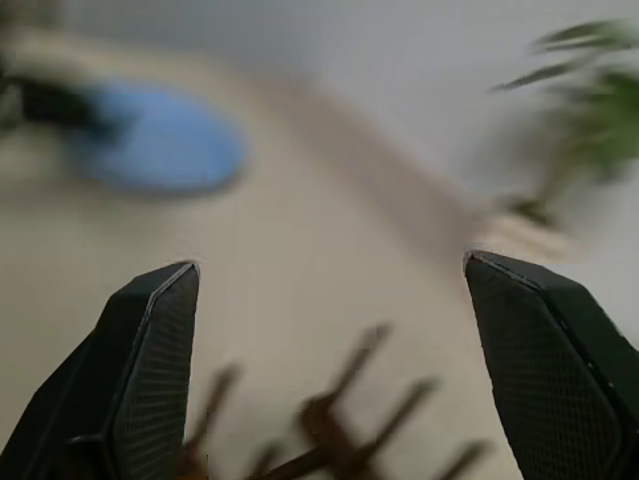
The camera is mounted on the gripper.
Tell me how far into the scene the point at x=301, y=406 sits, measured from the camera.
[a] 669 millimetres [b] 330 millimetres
[b]
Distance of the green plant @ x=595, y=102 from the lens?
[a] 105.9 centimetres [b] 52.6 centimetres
[b]
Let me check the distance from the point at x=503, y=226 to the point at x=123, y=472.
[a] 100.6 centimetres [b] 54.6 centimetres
[b]
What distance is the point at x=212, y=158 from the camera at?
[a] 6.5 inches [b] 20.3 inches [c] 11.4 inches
[b]
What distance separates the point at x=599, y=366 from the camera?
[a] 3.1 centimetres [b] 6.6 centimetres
[b]
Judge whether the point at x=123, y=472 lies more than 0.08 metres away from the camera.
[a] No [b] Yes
[a]
